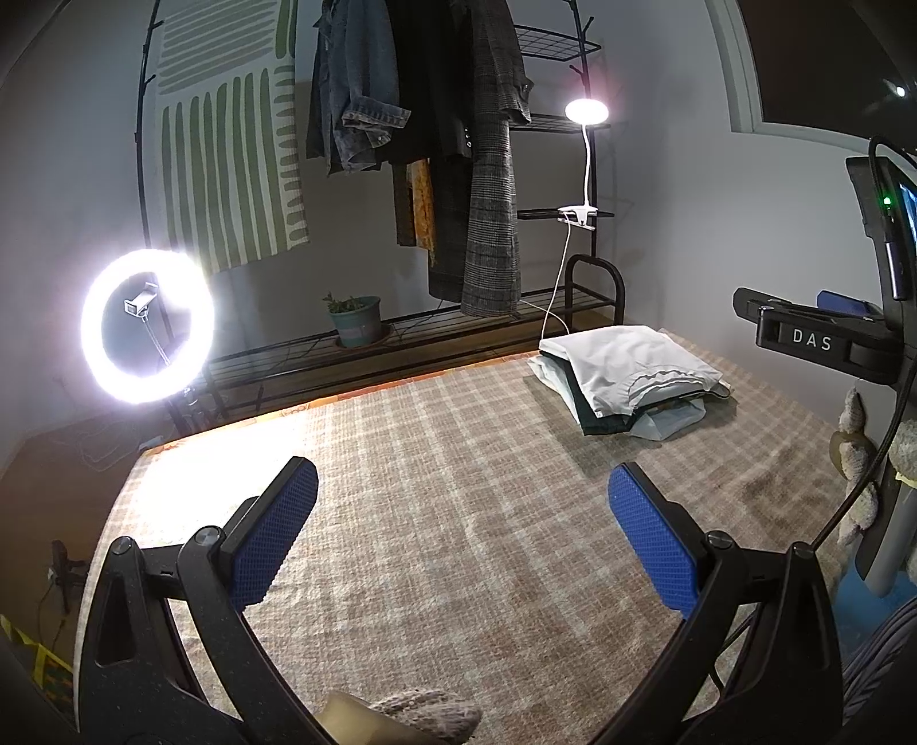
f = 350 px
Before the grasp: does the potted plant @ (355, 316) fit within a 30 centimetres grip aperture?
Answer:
yep
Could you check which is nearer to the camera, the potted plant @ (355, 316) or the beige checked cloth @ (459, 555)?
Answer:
the beige checked cloth
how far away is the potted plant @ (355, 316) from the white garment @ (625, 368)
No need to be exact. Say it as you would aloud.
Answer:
seventy centimetres
